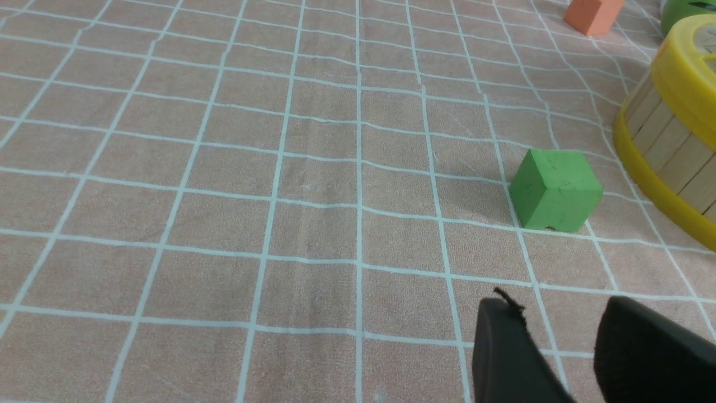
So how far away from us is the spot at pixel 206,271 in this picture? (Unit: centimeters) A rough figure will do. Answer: 26 centimeters.
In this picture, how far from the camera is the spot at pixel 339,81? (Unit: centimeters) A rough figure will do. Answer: 40 centimeters.
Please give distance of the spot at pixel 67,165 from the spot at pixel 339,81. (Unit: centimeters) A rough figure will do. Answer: 20 centimeters.
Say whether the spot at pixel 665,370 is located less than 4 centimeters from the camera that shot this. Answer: No.
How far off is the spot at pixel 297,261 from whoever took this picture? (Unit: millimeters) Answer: 270 millimeters.
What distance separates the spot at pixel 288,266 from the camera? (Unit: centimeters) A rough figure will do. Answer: 27 centimeters.
